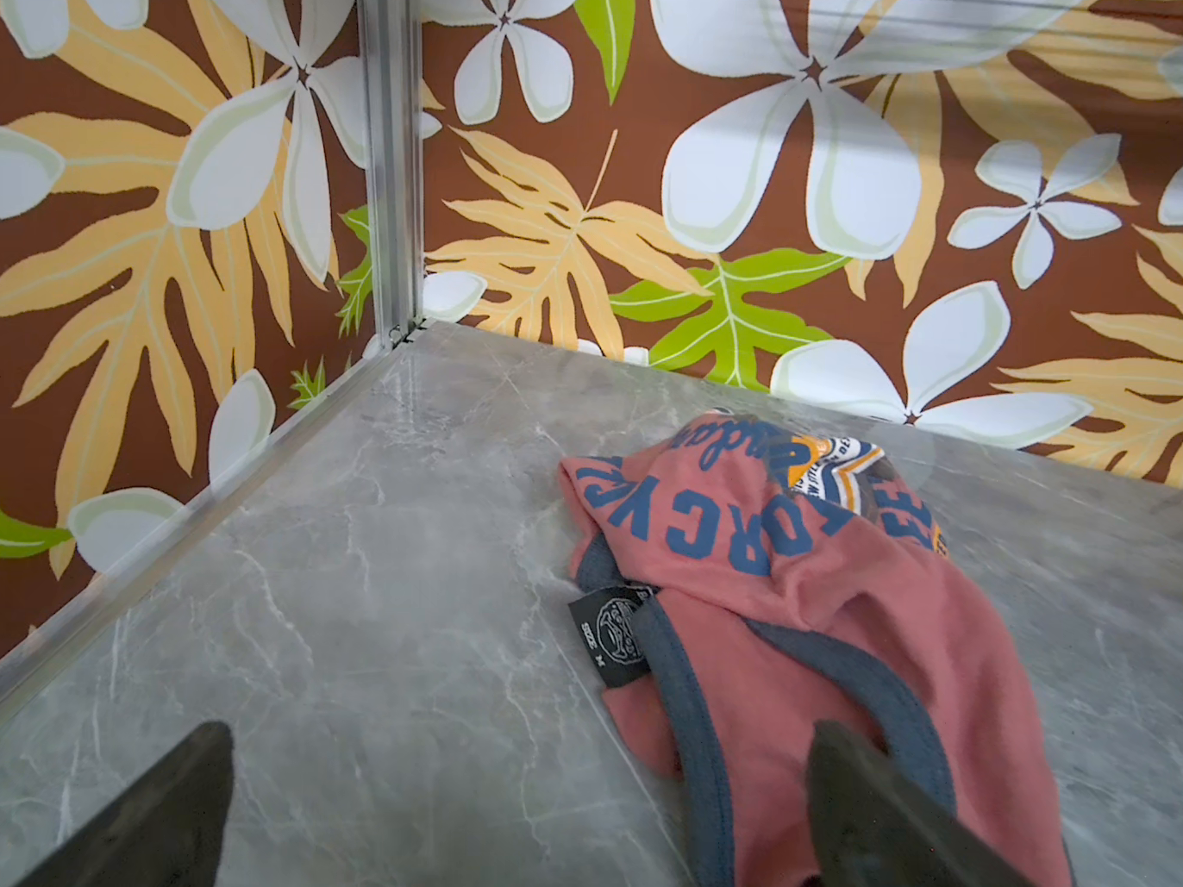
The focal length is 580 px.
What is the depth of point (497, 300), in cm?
57.3
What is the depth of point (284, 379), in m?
0.467
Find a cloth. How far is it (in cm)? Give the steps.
Position in the image: (811, 613)
Endpoints: (620, 730), (1007, 632)
Size in pixels = sqrt((1007 - 620)^2 + (730 - 632)^2) = 399 px
True size: about 14.3 cm
Depth = focal length * true size / size in pixels = 580 * 14.3 / 399 = 20.8 cm
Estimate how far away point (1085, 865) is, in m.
0.219
